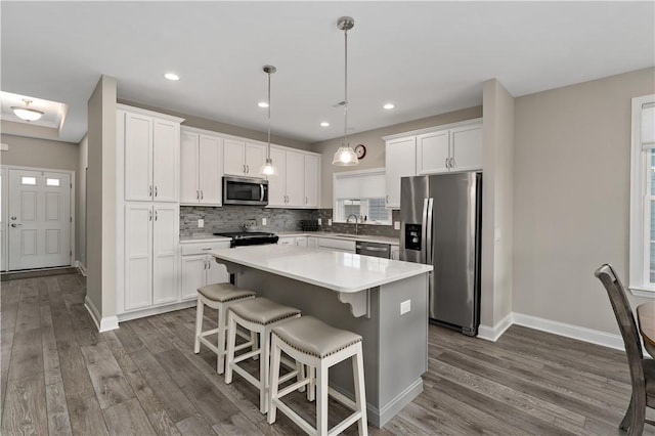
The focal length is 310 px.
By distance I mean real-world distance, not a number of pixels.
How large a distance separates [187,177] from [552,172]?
4.54m

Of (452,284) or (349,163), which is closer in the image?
(349,163)

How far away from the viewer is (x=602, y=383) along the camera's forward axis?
7.97 ft

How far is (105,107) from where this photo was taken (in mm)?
3289

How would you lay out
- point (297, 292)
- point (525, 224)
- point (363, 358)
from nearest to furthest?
1. point (363, 358)
2. point (297, 292)
3. point (525, 224)

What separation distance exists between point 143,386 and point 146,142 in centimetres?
266

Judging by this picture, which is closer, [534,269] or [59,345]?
[59,345]

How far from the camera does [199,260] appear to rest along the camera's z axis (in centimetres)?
418

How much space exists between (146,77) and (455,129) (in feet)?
11.7

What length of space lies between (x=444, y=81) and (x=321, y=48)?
1.46 meters

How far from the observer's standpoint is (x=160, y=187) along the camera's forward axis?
3.82 meters

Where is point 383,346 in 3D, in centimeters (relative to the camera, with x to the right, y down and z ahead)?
(36, 82, 201)

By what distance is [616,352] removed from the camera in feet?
9.75

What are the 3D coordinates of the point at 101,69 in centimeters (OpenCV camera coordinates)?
(-223, -147, 310)

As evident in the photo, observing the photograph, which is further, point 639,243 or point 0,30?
point 639,243

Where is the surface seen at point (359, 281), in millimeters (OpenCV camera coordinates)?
(182, 362, 1774)

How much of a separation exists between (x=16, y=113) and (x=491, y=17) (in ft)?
20.0

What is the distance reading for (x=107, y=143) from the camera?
10.9ft

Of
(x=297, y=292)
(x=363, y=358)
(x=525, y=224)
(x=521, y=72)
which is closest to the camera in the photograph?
(x=363, y=358)

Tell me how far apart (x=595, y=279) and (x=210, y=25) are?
4289 mm

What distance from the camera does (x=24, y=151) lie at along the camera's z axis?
6.04m

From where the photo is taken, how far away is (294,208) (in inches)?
235

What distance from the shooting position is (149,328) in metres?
3.46
